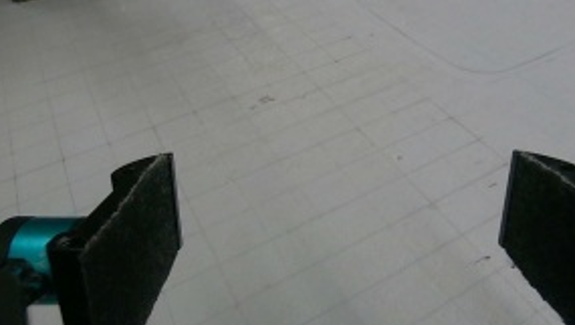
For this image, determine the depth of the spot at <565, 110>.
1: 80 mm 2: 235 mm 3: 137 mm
2
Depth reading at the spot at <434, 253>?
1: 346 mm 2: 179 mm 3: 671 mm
2
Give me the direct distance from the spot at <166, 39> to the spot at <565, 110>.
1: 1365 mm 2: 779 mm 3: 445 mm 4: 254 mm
4
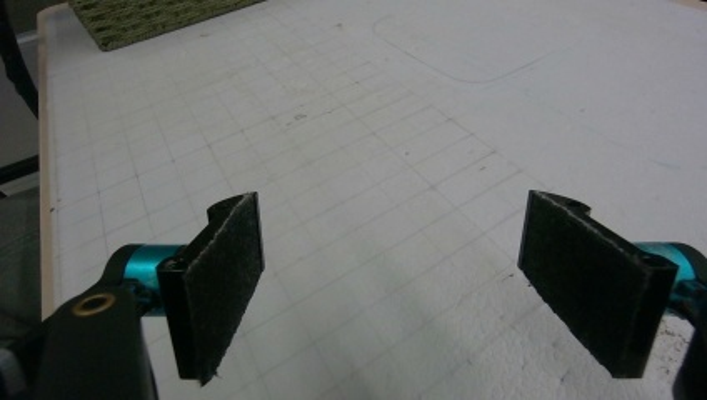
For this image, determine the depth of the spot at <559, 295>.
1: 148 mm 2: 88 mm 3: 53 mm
2
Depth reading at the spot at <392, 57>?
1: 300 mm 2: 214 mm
1
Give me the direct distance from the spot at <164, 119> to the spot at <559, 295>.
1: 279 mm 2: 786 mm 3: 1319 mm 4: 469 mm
1
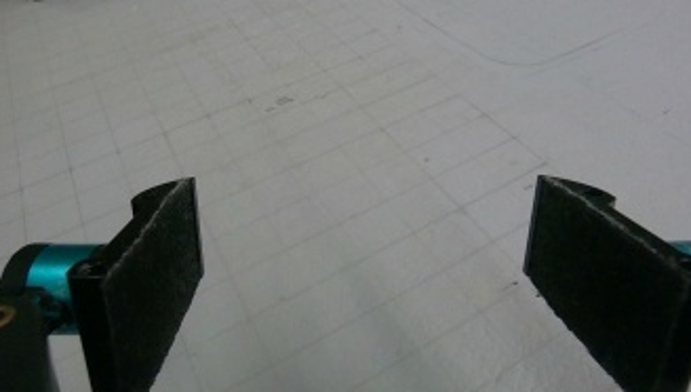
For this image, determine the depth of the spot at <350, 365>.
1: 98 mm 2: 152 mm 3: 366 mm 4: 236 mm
2
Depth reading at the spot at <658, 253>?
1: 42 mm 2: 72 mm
2
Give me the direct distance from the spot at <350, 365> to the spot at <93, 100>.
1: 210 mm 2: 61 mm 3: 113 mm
1
